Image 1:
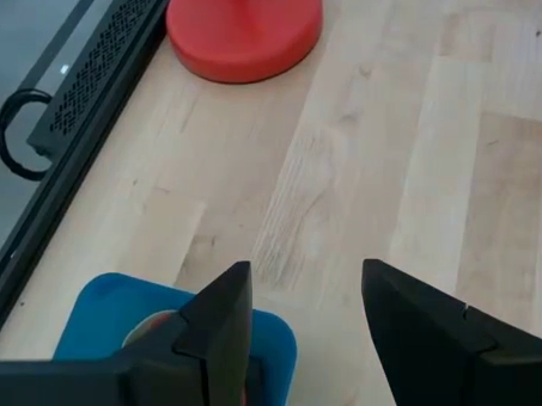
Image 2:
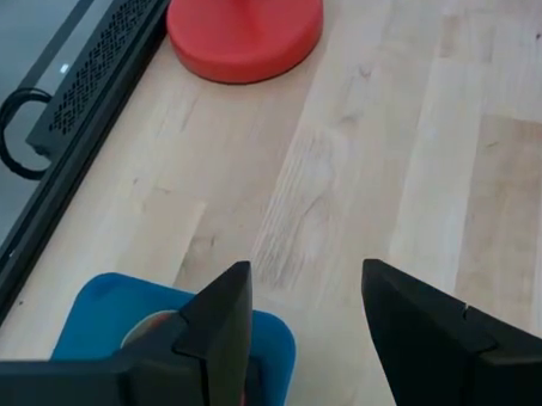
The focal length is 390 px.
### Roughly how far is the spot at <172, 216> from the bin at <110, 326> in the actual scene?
97mm.

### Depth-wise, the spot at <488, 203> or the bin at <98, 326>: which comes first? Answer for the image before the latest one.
The bin at <98, 326>.

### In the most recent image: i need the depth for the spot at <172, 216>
302mm.

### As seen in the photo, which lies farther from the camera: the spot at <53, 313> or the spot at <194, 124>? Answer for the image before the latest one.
The spot at <194, 124>.

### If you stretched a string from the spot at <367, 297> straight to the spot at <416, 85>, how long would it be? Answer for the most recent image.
275mm.

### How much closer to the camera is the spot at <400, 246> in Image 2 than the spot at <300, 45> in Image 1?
64mm.

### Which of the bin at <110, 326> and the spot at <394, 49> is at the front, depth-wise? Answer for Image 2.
The bin at <110, 326>.

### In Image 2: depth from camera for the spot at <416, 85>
326mm.

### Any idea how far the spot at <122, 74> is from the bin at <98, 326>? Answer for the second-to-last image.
226mm.

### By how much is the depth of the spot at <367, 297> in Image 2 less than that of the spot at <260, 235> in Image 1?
187mm.

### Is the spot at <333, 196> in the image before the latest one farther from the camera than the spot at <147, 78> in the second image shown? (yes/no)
No.

